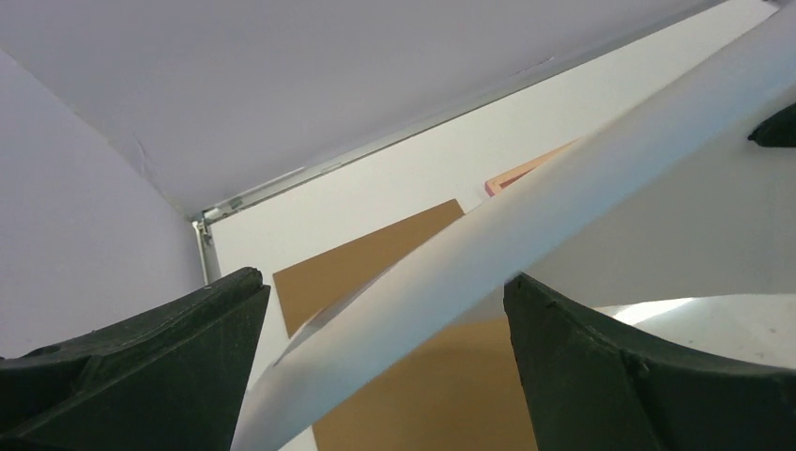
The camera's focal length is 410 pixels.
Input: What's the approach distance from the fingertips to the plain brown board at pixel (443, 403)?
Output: 2.7 inches
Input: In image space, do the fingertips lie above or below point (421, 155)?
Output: below
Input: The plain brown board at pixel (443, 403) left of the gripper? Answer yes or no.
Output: no
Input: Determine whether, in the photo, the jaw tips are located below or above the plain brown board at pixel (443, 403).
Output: above
